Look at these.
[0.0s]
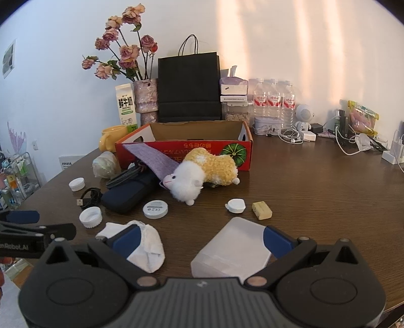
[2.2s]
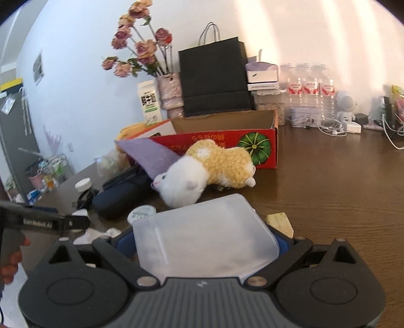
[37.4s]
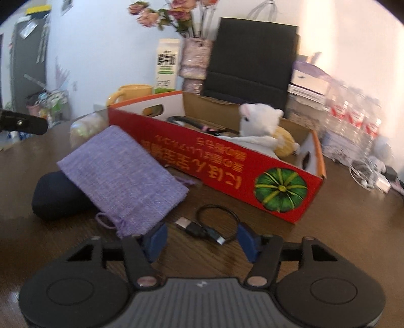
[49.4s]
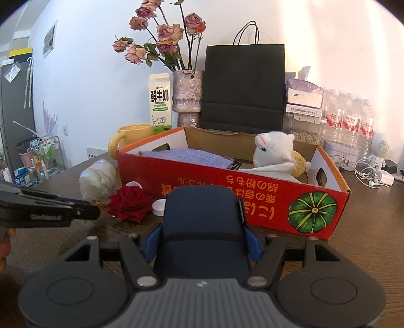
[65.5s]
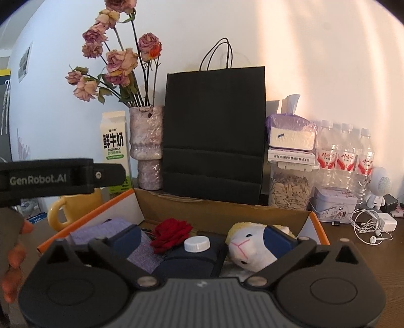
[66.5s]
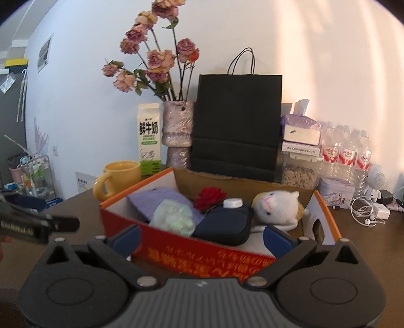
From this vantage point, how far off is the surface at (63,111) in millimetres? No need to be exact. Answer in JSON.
{"result_mm": 1035}
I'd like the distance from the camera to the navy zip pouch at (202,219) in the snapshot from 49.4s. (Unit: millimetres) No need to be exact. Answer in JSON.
{"result_mm": 119}
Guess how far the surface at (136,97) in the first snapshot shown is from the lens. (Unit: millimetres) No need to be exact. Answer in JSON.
{"result_mm": 725}
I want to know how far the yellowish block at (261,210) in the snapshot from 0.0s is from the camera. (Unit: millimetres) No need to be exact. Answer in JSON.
{"result_mm": 280}
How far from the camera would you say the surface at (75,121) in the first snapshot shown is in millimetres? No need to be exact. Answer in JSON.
{"result_mm": 981}
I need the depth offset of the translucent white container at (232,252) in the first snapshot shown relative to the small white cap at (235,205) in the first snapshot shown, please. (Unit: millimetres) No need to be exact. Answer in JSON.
{"result_mm": -115}
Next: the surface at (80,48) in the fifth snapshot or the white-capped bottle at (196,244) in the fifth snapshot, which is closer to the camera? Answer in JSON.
{"result": "white-capped bottle at (196,244) in the fifth snapshot"}
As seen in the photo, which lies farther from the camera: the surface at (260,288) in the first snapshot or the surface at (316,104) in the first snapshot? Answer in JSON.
{"result": "surface at (316,104) in the first snapshot"}
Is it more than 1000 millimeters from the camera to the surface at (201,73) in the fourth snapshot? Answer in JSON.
{"result": false}
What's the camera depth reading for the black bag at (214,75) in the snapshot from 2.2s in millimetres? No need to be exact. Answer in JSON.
{"result_mm": 597}
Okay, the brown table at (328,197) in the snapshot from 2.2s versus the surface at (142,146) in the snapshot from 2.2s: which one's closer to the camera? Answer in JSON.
{"result": "brown table at (328,197) in the snapshot from 2.2s"}
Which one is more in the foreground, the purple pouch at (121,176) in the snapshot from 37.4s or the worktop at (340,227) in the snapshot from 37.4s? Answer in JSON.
{"result": "purple pouch"}
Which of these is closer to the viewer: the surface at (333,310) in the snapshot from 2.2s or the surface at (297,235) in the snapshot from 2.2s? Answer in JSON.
{"result": "surface at (333,310) in the snapshot from 2.2s"}
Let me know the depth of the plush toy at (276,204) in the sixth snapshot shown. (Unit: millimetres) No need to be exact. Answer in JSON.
{"result_mm": 248}
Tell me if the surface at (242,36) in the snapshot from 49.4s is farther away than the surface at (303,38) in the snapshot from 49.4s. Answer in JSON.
{"result": true}
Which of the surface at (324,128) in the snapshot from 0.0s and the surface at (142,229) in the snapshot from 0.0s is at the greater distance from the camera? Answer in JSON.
{"result": "surface at (324,128) in the snapshot from 0.0s"}
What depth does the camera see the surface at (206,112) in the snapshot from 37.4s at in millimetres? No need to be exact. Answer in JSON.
{"result_mm": 438}
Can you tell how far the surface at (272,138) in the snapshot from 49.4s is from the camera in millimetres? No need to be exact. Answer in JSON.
{"result_mm": 264}
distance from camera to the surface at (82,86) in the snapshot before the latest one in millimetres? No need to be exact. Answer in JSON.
{"result_mm": 377}
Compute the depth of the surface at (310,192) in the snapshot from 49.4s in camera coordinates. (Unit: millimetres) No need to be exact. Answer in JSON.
{"result_mm": 180}
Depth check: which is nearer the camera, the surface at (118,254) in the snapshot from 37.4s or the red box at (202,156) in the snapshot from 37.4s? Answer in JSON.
{"result": "surface at (118,254) in the snapshot from 37.4s"}
